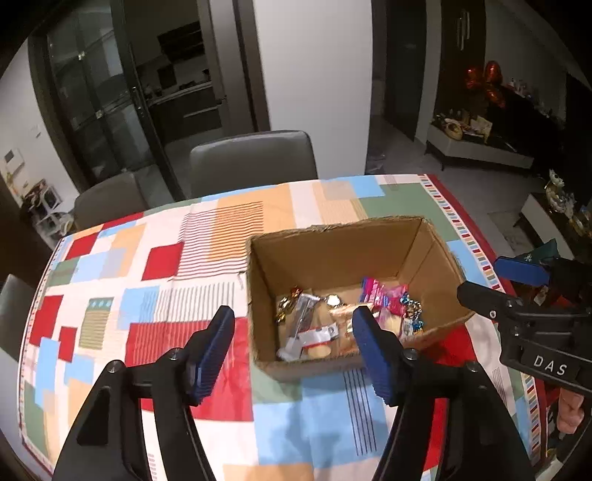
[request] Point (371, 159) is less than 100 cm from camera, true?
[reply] Nope.
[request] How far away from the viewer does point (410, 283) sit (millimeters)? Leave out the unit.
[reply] 330
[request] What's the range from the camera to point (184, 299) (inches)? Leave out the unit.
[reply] 15.3
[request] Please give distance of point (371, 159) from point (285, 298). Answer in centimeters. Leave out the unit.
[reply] 158.1
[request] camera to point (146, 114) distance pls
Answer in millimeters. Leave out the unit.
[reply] 992
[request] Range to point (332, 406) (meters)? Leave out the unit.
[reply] 0.262
